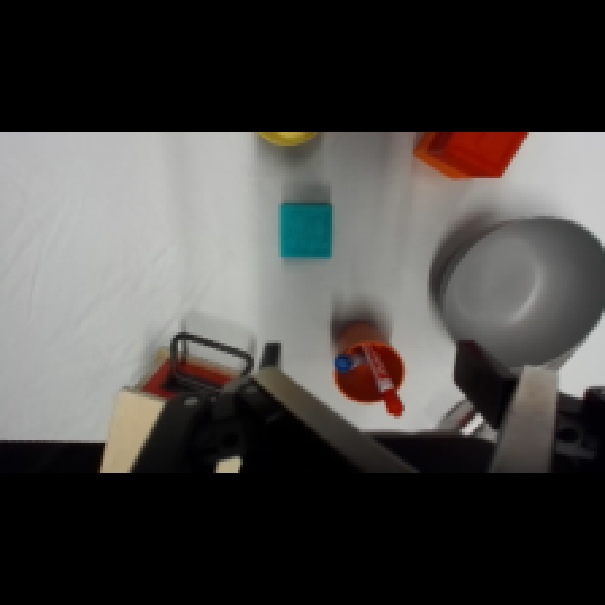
Can you tell how far the blue cube is from the camera? Tell me briefly.
Answer:
Relative to the camera, the blue cube sits at a depth of 13.6 inches.
Before the grasp: does the blue cube fit within a 3 inches grip aperture? Answer yes or no.
Answer:
yes
